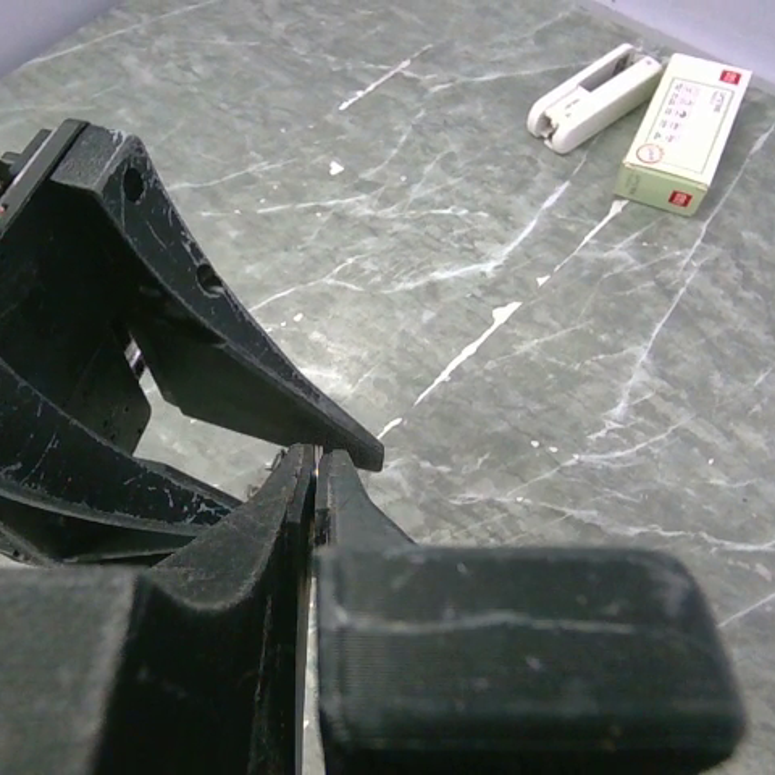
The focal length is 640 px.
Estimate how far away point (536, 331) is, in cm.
40.6
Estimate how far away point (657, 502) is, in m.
0.351
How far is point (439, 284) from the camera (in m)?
0.430
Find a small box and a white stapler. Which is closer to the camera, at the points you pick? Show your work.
Small box: at (675, 154), depth ≈ 41.4 cm
White stapler: at (611, 87), depth ≈ 45.6 cm
Depths: 41.4 < 45.6
Closer: small box
